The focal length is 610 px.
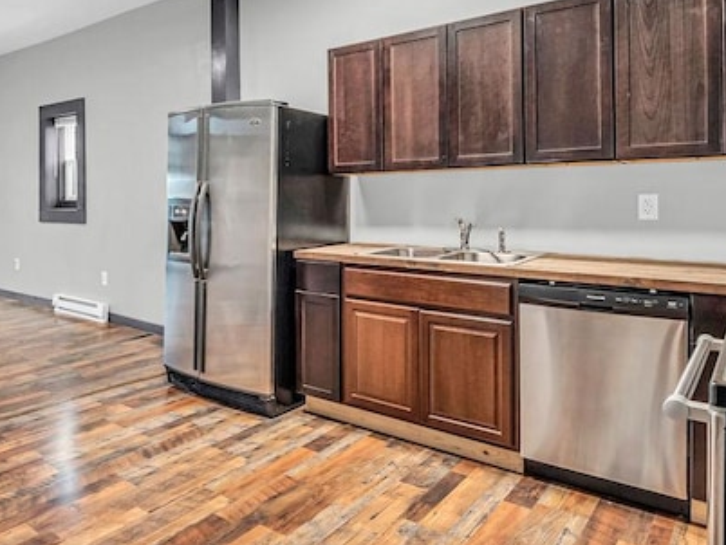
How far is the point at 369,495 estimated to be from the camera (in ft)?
8.42

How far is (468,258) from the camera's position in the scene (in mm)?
3249

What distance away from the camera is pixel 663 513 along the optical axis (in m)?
2.52

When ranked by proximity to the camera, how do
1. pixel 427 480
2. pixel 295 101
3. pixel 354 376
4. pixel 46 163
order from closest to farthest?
pixel 427 480, pixel 354 376, pixel 295 101, pixel 46 163

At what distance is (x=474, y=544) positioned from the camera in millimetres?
2270

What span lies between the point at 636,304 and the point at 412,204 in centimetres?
141

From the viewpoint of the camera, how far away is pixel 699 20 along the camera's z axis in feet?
8.15

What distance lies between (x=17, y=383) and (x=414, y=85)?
3000 mm

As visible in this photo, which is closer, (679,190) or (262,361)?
(679,190)

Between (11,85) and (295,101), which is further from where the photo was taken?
(11,85)

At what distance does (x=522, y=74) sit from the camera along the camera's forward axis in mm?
2862

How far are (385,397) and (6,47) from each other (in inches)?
225

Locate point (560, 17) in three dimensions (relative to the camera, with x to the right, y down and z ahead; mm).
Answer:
(864, -1133, 2741)

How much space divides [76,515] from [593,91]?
2688 mm

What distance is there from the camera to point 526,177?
319 cm

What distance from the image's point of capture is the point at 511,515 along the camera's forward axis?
2476mm

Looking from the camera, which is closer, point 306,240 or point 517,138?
point 517,138

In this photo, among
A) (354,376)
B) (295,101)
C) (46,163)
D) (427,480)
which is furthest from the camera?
(46,163)

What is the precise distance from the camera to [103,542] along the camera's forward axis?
2116mm

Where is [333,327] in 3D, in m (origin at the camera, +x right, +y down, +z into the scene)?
(-0.17, 0.28, 3.30)

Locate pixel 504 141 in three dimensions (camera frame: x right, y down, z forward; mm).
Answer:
(656, -623, 2947)

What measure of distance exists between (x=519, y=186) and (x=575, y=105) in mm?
559

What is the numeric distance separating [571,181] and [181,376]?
97.0 inches
